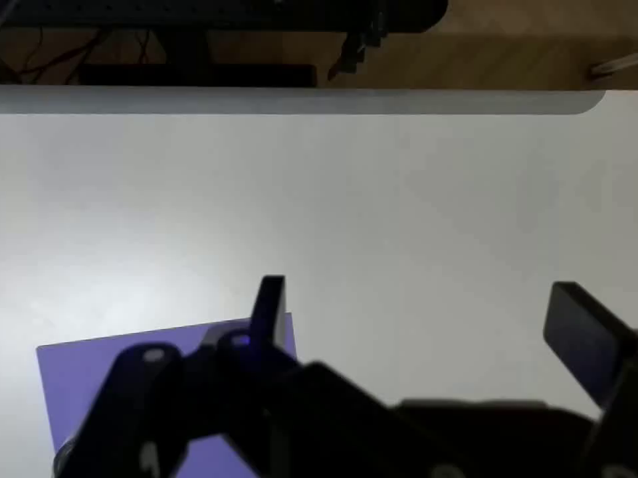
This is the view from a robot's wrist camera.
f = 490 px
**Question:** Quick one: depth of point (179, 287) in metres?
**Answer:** Roughly 0.638 m from the viewpoint.

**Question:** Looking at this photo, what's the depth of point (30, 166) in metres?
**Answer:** About 0.592 m.

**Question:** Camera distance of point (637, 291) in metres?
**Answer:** That's 0.750 m.

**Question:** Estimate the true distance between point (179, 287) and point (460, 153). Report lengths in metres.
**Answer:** Roughly 0.422 m.

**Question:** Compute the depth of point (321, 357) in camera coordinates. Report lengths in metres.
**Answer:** 0.682 m or so.

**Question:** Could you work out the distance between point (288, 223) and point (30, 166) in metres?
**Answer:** Estimated: 0.319 m.

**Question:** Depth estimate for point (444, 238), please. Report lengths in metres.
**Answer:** Roughly 0.689 m.

